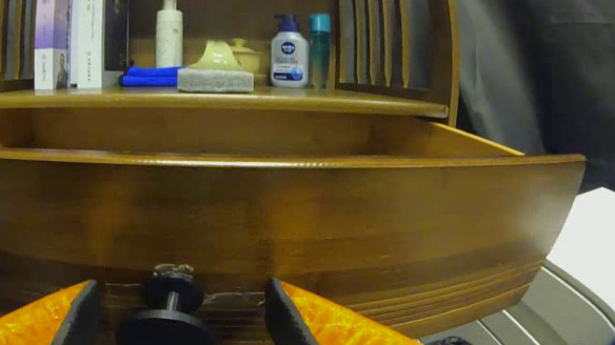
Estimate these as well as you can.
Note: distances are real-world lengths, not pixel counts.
From the spot at (349, 73) to the spot at (199, 252) it is 55 centimetres.
Out of the spot at (461, 220) and the countertop @ (203, 99), the one further from the camera is the countertop @ (203, 99).
The distance from the camera to the spot at (199, 252) is 14 centimetres.
The spot at (349, 73) has a depth from the camera of 62 centimetres.
From the countertop @ (203, 99) to the spot at (384, 76) it is 30 centimetres.
Measured from the camera, the spot at (384, 76) is 48 centimetres away.
